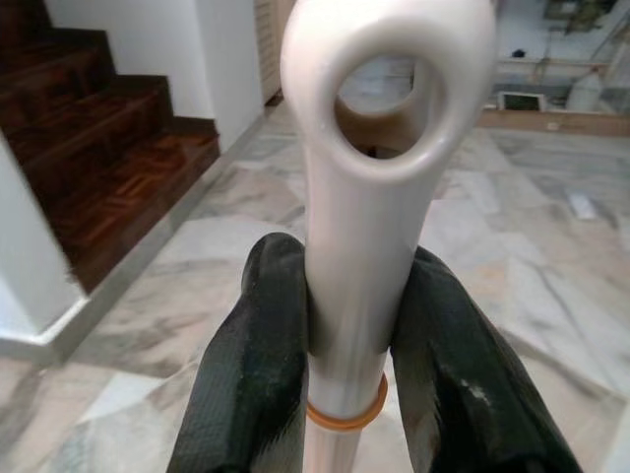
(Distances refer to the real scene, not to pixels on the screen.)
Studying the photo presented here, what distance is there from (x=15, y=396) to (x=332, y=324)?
1.122 meters

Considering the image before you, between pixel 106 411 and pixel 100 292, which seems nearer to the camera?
pixel 106 411

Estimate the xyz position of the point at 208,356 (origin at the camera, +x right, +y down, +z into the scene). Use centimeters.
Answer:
(-1.9, 2.1, 6.8)

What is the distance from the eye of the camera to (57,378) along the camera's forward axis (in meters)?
0.925

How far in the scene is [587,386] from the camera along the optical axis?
891 millimetres

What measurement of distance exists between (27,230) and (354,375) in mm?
993

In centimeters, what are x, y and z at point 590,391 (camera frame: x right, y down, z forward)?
(59.6, 34.6, 88.3)

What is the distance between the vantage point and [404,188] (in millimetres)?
61

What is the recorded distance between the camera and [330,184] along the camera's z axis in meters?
0.062

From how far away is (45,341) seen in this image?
0.910m

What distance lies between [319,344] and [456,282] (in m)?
0.031

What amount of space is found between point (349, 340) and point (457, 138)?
0.149 feet

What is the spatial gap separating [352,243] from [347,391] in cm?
4.8

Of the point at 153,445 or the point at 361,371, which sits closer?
the point at 361,371

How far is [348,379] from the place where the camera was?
9.5 cm

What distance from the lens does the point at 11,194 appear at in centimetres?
82.0

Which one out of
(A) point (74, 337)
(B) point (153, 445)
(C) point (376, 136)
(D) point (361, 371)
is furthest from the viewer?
(A) point (74, 337)

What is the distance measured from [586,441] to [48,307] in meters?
1.194

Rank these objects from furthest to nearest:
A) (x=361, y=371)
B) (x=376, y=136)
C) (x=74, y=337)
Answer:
(x=74, y=337) > (x=361, y=371) > (x=376, y=136)

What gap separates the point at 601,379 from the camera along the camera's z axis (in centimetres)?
90.3

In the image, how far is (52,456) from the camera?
0.803m

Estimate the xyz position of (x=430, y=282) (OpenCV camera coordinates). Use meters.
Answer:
(0.022, 0.009, 0.078)

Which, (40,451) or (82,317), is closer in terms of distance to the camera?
(40,451)
